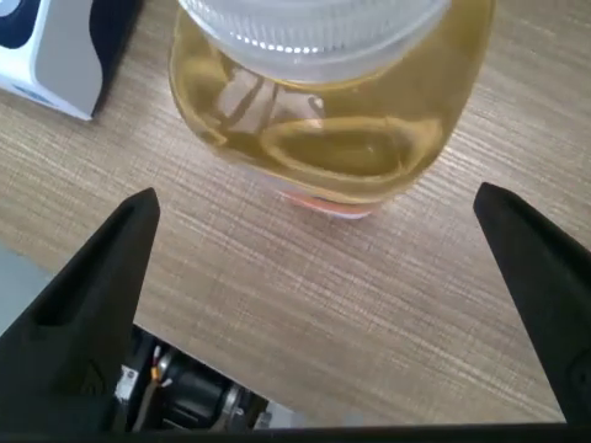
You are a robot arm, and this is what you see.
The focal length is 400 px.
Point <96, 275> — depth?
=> 0.087 m
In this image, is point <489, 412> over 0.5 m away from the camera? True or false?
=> False
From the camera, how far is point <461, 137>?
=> 0.212 m
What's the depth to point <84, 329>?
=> 0.074 m
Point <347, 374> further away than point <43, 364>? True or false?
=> True
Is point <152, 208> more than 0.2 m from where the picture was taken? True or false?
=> False
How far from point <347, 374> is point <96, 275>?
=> 0.159 m
